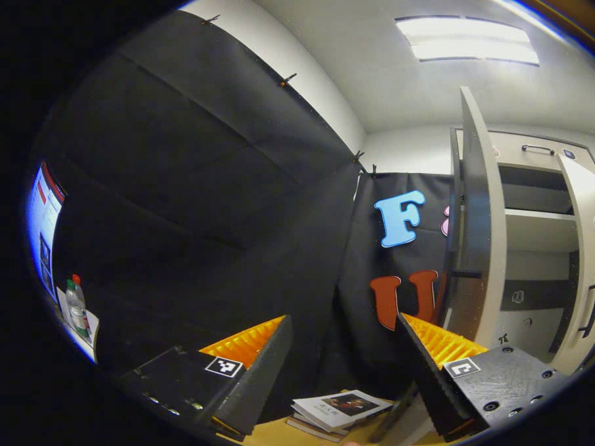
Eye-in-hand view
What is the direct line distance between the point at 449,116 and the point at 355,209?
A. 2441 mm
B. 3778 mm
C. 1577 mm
C

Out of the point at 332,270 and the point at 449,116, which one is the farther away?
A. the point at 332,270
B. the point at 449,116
B

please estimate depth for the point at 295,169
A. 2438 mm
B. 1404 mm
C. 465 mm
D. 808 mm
D

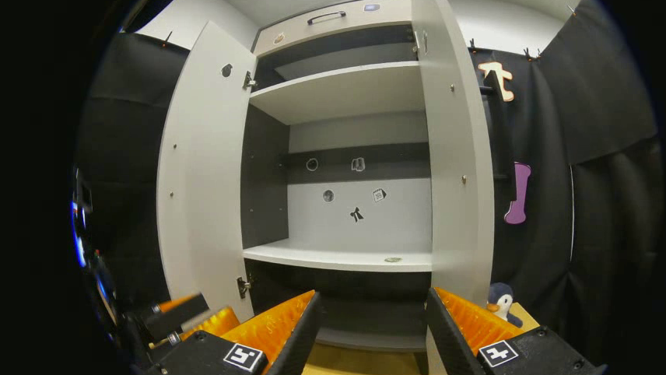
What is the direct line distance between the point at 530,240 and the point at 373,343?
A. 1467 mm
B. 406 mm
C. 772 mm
C

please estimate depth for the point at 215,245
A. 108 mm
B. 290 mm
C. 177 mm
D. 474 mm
D

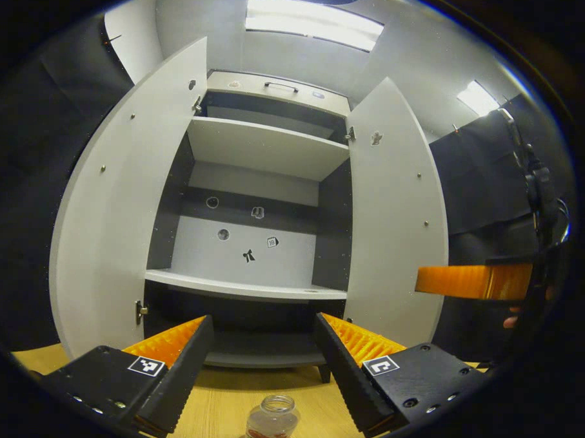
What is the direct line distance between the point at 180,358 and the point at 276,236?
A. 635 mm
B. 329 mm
A

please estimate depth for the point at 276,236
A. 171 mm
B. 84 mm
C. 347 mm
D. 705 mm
D

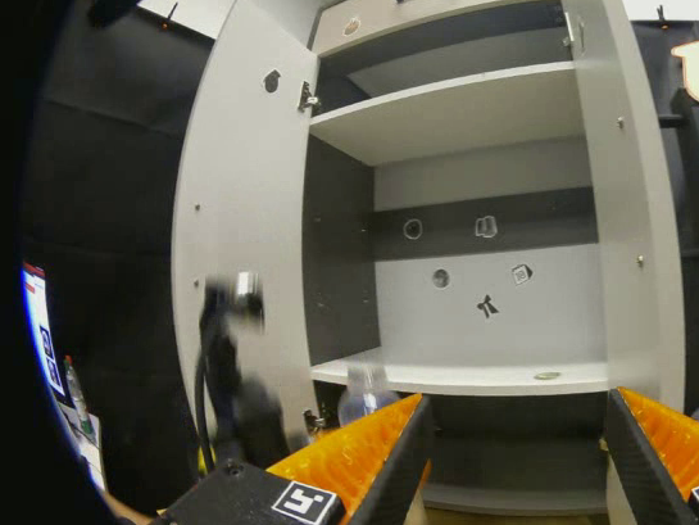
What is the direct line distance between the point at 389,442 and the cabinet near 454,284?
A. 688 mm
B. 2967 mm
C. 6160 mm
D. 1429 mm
A

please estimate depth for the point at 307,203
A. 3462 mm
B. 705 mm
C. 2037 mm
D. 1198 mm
B

